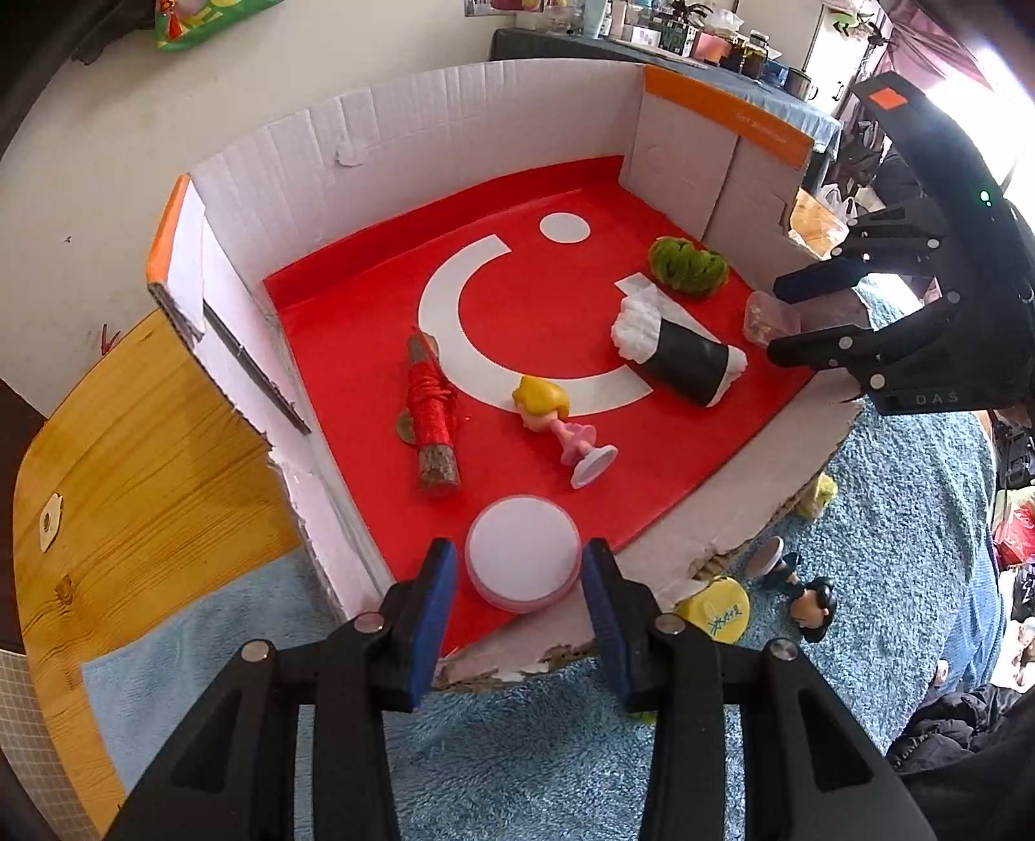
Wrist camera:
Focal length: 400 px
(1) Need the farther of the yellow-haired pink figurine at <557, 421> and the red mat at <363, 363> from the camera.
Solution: the red mat
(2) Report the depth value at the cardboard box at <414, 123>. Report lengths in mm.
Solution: Close to 147mm.
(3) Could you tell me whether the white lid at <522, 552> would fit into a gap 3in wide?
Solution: yes
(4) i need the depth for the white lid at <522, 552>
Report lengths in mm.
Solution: 124mm from the camera.
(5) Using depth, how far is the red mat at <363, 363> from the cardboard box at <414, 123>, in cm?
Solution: About 13cm apart.
